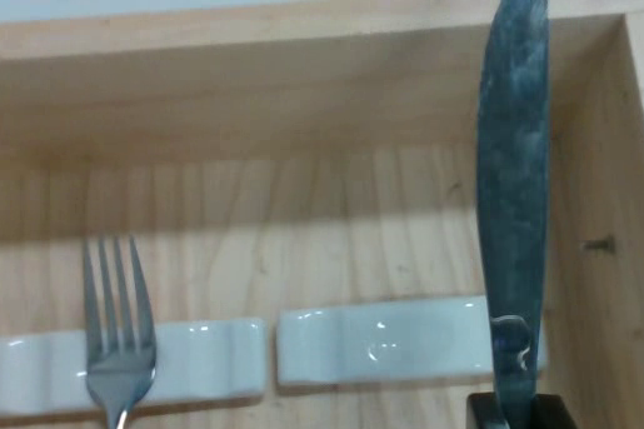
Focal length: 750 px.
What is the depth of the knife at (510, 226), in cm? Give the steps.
Real size ≈ 1.5 cm
Edges: (478, 226), (547, 226)
Size in pixels = 547 − 478 = 69 px
Depth = focal length × real size / size in pixels = 750 × 1.5 / 69 = 16.3 cm
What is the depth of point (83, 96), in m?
0.29
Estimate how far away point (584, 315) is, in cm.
32.6
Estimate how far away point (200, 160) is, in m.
0.35
